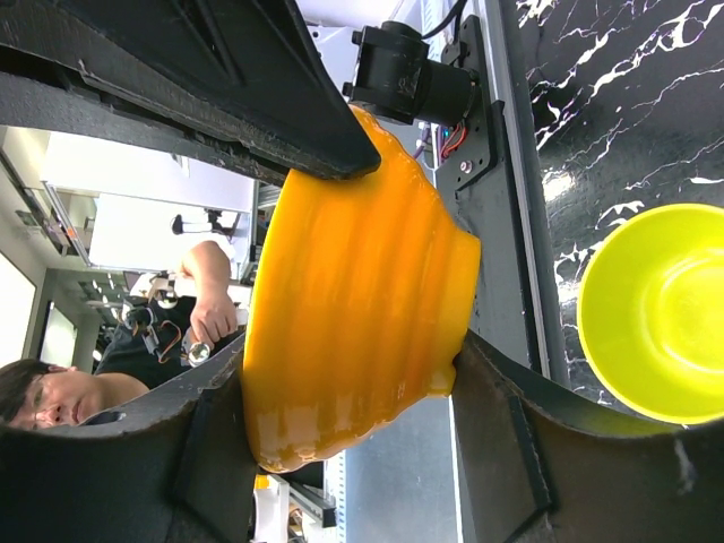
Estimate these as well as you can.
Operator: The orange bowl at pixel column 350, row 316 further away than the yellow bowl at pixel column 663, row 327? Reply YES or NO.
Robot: NO
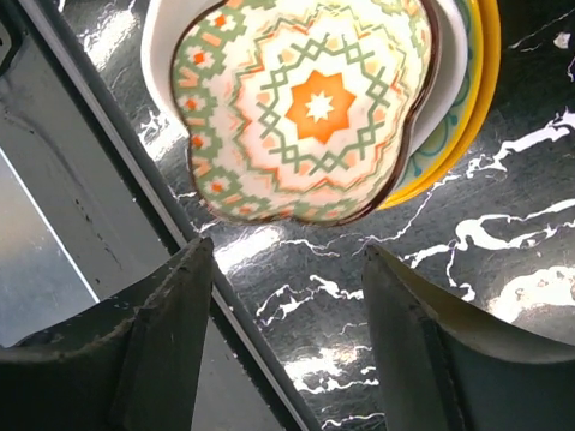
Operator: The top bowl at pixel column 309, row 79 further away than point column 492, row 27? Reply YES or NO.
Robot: YES
